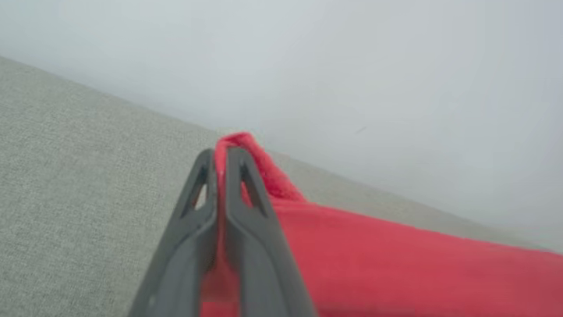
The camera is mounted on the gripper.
> Where along the depth axis is the spot at (526,69), counting from the camera?
A) 128 cm
B) 59 cm
C) 280 cm
B
> Please tell me the depth of the spot at (19,13) as seen from the camera.
A) 44 cm
B) 194 cm
C) 93 cm
A
> What is the distance between the camera and the spot at (515,158)?
A) 35 cm
B) 243 cm
C) 67 cm
D) 128 cm
C
> Is the spot at (52,230) in front of the spot at (249,67), as seen from the camera?
A) No
B) Yes
B
